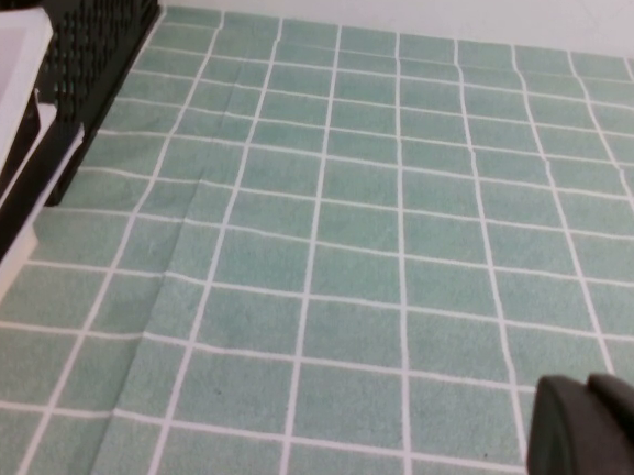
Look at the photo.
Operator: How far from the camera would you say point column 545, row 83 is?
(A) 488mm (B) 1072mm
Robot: A
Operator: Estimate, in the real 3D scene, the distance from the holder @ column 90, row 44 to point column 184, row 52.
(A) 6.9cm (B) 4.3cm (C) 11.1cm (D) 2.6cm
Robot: C
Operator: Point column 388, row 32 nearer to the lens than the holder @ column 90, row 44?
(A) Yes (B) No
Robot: B
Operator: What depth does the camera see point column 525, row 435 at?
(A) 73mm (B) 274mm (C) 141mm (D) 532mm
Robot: B
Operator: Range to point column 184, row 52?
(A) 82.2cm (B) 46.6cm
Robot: B
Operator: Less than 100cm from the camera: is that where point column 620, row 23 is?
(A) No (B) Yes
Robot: B
